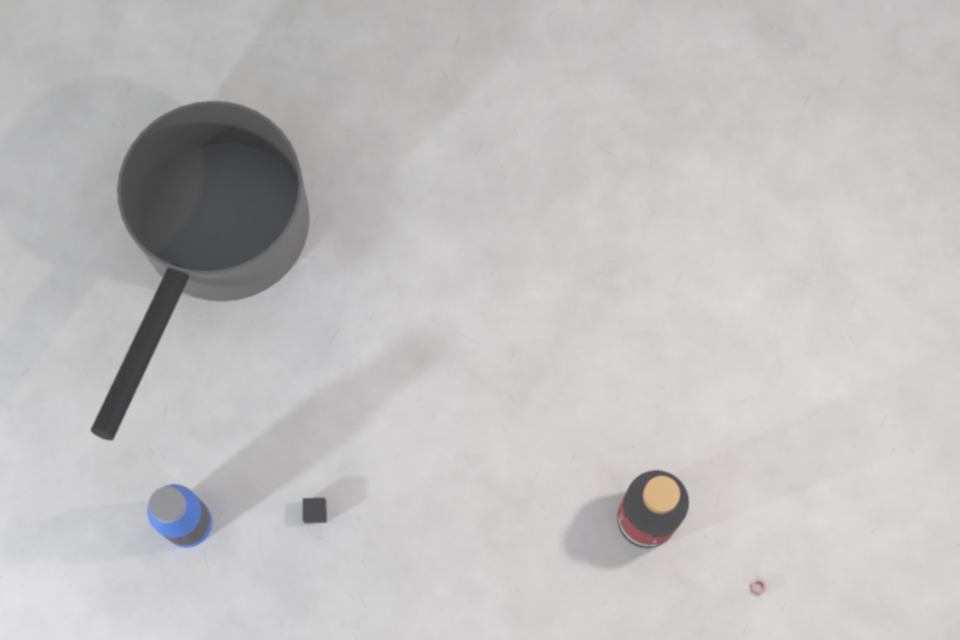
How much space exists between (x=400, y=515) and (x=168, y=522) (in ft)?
0.722

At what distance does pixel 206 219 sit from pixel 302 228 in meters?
0.106

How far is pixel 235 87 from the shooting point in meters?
1.641

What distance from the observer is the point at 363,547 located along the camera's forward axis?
1.515 meters

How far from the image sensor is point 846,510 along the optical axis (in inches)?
60.02

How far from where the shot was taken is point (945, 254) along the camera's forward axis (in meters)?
1.593

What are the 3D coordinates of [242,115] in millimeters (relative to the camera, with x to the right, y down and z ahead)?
(-224, -193, 1550)

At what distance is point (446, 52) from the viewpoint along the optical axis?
1652mm

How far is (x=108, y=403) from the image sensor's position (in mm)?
1429

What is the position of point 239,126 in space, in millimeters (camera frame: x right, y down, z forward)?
(-231, -186, 1577)

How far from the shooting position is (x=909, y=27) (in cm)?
165.9

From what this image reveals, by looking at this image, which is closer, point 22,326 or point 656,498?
point 656,498

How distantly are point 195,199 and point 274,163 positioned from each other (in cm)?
8.5

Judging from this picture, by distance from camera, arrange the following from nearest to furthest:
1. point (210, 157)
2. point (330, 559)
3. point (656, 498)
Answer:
point (656, 498)
point (330, 559)
point (210, 157)

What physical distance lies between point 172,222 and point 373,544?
0.371 m

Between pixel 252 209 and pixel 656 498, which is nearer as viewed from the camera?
pixel 656 498

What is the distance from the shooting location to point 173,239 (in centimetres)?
159.3

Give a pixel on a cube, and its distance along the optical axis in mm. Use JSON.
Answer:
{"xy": [314, 510], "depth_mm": 1504}
